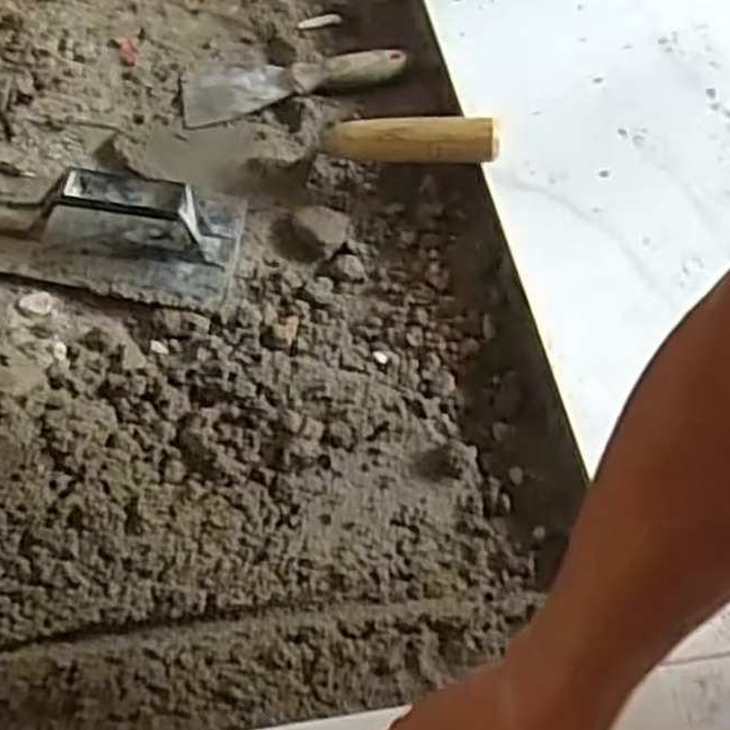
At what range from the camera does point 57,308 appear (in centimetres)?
62.0

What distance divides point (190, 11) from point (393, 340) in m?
0.401

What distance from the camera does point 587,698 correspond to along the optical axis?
1.221ft

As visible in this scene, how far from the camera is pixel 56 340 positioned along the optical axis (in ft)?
2.002

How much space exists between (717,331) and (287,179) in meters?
0.435

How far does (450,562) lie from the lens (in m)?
0.569

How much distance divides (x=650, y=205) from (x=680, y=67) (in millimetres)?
162

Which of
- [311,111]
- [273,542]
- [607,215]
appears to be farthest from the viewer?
[311,111]

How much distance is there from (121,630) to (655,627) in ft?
0.969

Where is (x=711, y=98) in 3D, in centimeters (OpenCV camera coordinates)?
(29.1, -22.7, 74.7)

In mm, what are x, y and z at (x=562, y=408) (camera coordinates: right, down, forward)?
(133, 26, 622)

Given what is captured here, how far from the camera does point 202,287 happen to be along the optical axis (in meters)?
0.634

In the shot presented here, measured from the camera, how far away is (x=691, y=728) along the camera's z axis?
1.709ft

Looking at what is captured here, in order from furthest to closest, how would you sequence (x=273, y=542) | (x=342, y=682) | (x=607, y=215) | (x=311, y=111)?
(x=311, y=111)
(x=607, y=215)
(x=273, y=542)
(x=342, y=682)

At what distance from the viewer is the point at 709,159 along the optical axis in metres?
0.719

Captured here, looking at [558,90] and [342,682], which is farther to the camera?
[558,90]

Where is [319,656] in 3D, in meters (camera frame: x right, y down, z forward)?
(-0.027, 0.157, 0.507)

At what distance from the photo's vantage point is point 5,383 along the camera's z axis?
540 millimetres

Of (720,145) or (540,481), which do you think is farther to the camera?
(720,145)

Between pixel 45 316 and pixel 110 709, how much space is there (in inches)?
10.76

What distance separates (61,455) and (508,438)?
29.4 centimetres

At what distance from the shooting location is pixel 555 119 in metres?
0.711

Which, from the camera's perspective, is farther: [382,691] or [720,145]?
[720,145]
